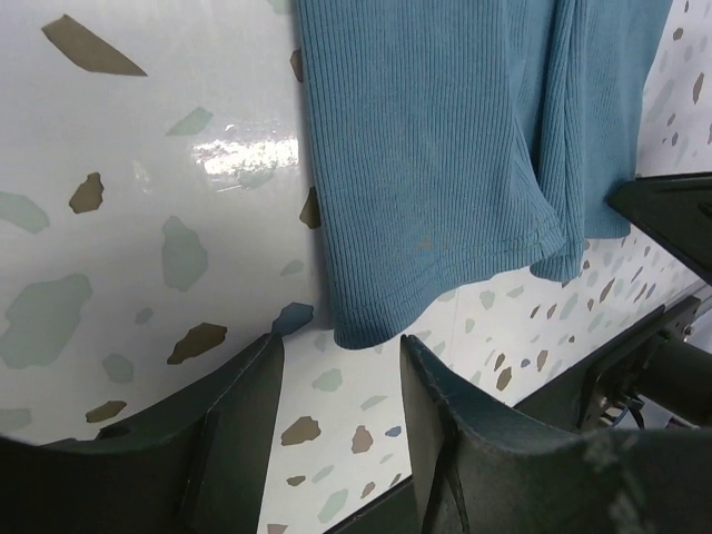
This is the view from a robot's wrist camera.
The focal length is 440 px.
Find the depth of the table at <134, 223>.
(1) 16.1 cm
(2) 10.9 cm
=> 2
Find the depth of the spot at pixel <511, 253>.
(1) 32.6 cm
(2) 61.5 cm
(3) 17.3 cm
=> 3
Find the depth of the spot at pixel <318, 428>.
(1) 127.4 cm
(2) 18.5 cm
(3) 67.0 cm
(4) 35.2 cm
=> 2
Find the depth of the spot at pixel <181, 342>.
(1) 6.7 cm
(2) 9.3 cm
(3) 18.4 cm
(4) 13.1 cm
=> 4
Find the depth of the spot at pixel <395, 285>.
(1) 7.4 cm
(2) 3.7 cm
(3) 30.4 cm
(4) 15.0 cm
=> 4
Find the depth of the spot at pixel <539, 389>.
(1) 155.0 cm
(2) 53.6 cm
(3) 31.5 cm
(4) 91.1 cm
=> 3
